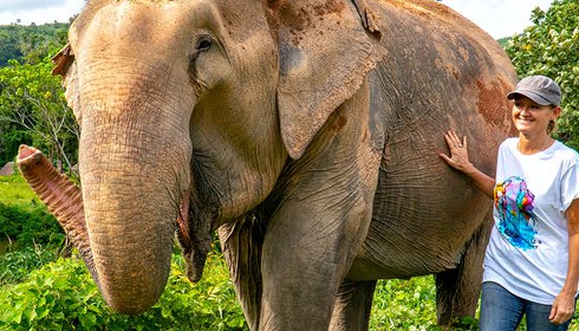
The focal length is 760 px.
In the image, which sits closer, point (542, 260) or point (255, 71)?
point (255, 71)

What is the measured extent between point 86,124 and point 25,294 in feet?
6.92

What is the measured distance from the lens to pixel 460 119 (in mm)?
3700

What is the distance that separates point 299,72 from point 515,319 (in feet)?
4.63

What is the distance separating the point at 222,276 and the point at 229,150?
3.13 m

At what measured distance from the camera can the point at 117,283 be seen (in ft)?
6.95

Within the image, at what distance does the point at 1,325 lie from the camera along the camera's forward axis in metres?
4.01

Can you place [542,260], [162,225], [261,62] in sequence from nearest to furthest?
[162,225] → [261,62] → [542,260]

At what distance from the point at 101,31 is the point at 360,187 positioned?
3.94 feet

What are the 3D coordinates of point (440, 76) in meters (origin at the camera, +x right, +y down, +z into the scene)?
(0.72, -0.43, 3.65)

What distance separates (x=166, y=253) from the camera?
2.24m

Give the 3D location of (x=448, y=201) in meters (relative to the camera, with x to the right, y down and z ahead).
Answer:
(0.76, 0.17, 3.67)

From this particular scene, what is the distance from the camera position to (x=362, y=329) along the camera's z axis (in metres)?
4.44

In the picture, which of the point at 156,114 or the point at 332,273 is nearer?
the point at 156,114

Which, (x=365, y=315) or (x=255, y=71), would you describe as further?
(x=365, y=315)

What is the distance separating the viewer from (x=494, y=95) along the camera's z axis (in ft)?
13.2

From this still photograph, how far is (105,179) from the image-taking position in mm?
2103

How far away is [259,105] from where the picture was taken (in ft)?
8.48

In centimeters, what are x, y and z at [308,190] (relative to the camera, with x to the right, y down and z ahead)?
(7, 10, 288)

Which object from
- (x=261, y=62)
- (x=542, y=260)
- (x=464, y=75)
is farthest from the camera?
(x=464, y=75)

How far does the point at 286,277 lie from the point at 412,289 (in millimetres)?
4423

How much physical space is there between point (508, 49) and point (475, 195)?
10972 mm

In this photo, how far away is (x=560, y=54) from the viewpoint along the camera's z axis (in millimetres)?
12876
